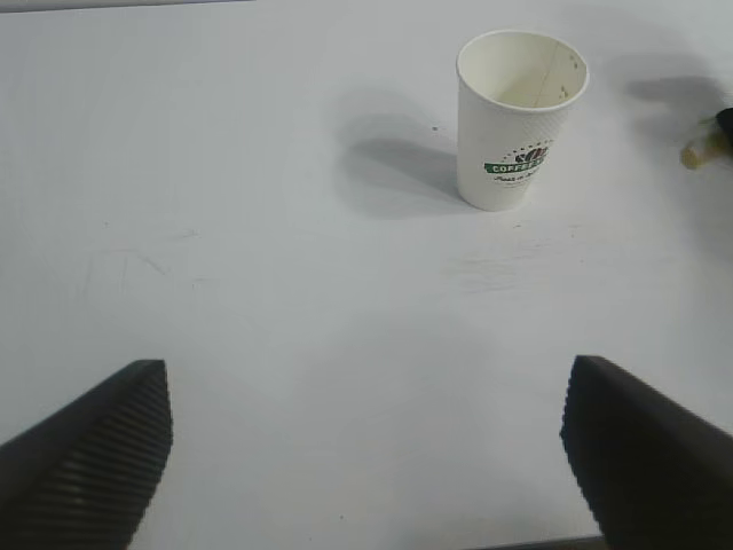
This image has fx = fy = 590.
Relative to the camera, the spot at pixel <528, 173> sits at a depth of 16.9 inches.
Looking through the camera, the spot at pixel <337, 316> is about 16.0 inches away.
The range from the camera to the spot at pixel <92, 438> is 3.6 inches.
